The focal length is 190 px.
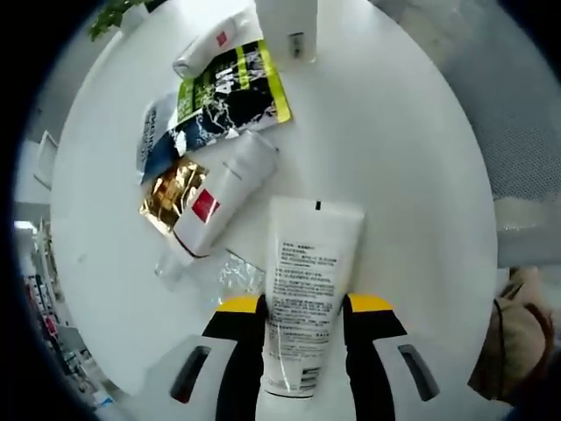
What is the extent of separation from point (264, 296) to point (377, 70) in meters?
0.207

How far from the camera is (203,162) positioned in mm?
125

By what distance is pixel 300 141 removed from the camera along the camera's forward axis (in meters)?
0.123

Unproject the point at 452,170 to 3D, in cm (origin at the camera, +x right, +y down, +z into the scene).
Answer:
(13.5, -4.0, 11.8)

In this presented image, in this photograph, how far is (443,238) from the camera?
0.119 meters

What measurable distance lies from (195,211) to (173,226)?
0.049 metres

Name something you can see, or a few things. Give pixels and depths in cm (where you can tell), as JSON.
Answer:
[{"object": "gold sachet", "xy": [170, 189], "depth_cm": 12.5}, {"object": "red-label tube", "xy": [223, 198], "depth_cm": 9.8}, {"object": "pump bottle", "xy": [287, 23]}, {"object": "big white tube", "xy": [308, 284], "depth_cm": 10.5}]

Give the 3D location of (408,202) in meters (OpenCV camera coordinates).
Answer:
(0.081, -0.010, 0.120)

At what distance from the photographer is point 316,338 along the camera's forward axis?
0.329 ft

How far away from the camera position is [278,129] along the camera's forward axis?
0.405ft

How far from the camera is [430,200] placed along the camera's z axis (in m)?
0.119

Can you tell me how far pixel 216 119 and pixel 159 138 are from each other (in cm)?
6.6

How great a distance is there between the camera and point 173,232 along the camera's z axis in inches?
3.97

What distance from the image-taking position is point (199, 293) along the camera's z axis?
0.127 metres

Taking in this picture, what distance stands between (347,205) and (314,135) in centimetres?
5.5
